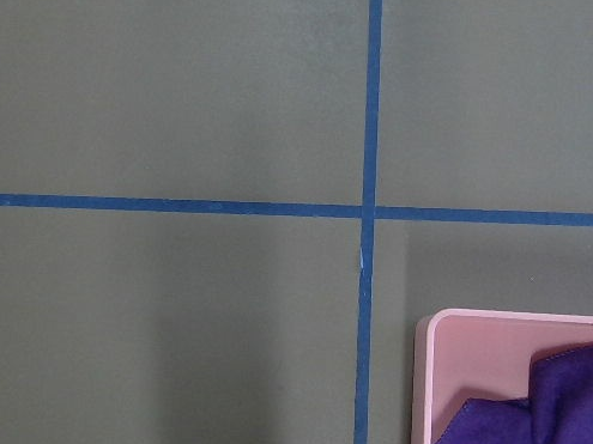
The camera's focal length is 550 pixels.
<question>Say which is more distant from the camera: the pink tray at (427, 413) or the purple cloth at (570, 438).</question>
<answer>purple cloth</answer>
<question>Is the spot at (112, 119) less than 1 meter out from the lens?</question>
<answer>yes</answer>
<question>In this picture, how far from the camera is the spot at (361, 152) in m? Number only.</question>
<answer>0.44</answer>
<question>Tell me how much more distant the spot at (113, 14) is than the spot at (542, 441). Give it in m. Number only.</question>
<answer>0.07</answer>
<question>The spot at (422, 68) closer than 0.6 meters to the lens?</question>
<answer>yes</answer>
